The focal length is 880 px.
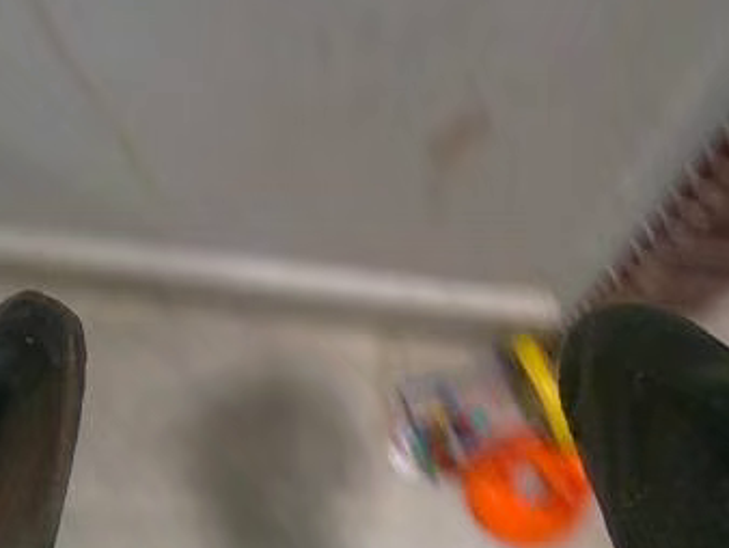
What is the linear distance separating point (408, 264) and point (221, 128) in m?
0.191

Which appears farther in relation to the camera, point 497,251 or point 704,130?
point 497,251

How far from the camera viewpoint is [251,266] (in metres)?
0.624

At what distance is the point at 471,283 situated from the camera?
60.7 centimetres

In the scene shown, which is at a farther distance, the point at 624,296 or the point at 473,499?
the point at 473,499

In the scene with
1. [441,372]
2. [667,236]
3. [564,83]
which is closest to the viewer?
[564,83]

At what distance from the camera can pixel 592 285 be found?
0.579m

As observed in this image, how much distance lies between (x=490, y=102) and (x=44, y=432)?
1.113 ft

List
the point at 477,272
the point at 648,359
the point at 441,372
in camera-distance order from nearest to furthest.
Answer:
the point at 648,359 < the point at 477,272 < the point at 441,372

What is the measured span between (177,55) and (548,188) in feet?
0.658

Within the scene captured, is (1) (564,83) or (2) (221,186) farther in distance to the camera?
(2) (221,186)

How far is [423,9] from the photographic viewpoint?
0.341m

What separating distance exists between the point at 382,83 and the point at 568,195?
13.1cm

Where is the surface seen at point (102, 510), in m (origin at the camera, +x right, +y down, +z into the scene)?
(-0.204, 0.185, 0.662)

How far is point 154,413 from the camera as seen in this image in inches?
27.03

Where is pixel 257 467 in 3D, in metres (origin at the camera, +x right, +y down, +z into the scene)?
(-0.084, 0.151, 0.678)

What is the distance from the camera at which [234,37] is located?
0.369m

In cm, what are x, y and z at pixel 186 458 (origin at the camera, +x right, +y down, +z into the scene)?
(-14.0, 14.5, 67.7)

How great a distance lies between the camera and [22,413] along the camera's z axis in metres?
0.073

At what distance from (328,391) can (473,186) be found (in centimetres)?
27.9

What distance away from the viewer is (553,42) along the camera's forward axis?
0.352 metres

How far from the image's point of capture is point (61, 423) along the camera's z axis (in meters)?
0.089

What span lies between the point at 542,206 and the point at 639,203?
48mm
